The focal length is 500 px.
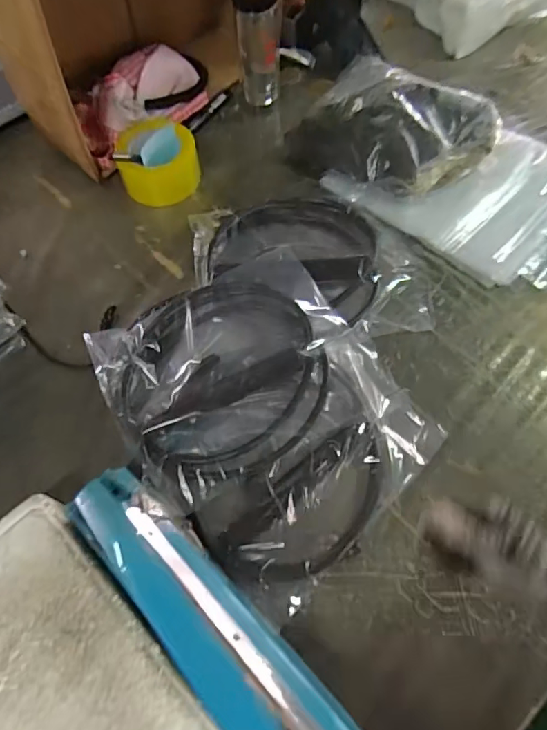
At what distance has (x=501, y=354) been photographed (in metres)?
0.62

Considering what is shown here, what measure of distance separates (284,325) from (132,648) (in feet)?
1.22

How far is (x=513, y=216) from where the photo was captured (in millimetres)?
720

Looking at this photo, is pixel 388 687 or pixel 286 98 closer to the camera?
pixel 388 687

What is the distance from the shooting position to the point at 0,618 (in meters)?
0.46

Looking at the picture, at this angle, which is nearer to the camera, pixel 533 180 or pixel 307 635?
pixel 307 635

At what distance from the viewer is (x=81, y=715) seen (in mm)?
421

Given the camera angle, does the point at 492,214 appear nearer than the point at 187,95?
Yes

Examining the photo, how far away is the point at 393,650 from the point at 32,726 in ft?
1.06

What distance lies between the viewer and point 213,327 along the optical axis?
0.62 m

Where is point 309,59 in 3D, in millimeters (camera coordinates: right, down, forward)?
(61, -526, 867)

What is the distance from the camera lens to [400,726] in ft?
1.49

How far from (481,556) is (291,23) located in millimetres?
865

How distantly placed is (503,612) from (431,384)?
0.826ft

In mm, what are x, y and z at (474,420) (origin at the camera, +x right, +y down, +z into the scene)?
(234, 65, 584)

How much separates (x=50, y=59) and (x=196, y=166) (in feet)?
0.78

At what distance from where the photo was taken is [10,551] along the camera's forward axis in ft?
1.58

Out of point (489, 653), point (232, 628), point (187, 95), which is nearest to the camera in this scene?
point (232, 628)

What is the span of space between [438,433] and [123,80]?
2.163ft

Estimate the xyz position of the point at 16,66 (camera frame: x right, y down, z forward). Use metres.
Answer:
(-0.343, -0.398, 0.669)

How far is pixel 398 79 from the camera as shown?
2.403 ft

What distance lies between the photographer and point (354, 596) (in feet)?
1.66

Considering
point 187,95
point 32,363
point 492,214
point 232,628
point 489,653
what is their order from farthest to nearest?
point 187,95 > point 492,214 > point 32,363 > point 489,653 > point 232,628
